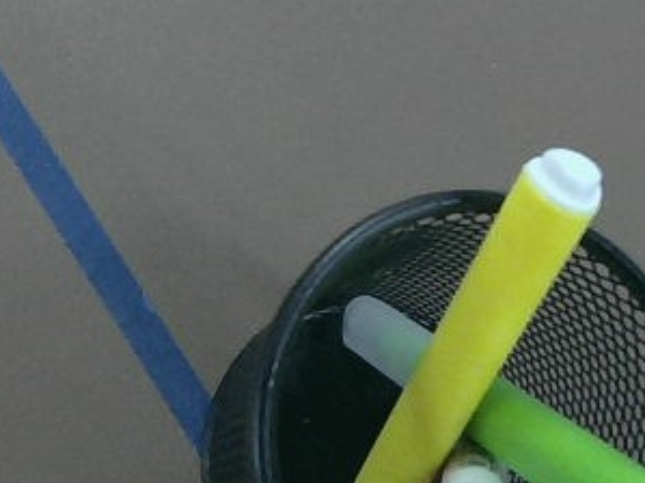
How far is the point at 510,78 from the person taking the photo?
1.024 feet

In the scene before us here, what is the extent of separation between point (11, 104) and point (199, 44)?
2.10 inches

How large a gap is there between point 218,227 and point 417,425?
3.69 inches

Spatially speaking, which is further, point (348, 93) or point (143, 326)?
point (348, 93)

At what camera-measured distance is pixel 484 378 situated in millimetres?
201

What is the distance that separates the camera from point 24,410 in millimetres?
258

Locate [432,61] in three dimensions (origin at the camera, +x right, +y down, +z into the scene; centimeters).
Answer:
(3.4, -5.6, 30.7)

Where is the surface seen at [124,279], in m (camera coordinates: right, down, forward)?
(-0.051, 0.009, 0.270)

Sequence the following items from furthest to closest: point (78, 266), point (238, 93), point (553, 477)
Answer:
point (238, 93)
point (78, 266)
point (553, 477)

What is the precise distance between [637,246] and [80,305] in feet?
0.545

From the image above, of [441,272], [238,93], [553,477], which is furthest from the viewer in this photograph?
[238,93]

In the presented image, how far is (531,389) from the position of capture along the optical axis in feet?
0.857

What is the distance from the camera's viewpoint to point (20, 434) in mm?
256

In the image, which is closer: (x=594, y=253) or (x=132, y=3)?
(x=594, y=253)

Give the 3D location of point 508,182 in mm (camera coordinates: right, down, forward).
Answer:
(57, -18, 303)

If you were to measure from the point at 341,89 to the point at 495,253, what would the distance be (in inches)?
4.87

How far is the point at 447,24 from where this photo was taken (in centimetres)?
31.1

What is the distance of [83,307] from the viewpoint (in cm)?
26.6

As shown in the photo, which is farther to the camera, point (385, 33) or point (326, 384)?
point (385, 33)

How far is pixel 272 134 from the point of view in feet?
0.948

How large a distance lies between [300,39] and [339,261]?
130 millimetres

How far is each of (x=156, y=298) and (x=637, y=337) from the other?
0.127 meters

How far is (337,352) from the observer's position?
0.904 ft
